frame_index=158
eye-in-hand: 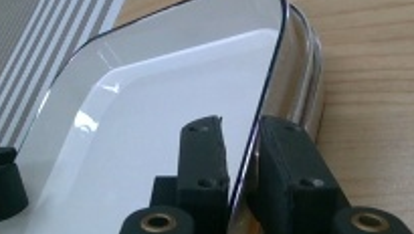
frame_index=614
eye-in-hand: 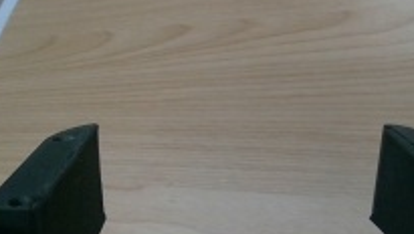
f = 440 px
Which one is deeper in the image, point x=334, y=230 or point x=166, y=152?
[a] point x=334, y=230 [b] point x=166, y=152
b

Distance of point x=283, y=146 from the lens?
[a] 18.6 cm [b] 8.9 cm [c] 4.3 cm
a

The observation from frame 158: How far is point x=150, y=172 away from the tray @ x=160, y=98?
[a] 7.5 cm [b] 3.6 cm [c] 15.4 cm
b

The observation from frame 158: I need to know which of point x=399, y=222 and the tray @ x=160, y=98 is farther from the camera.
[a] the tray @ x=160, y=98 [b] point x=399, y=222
a

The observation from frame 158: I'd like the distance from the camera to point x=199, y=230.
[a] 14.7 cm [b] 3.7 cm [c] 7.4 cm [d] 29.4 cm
c

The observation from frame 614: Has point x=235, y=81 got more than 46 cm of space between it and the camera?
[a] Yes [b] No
b

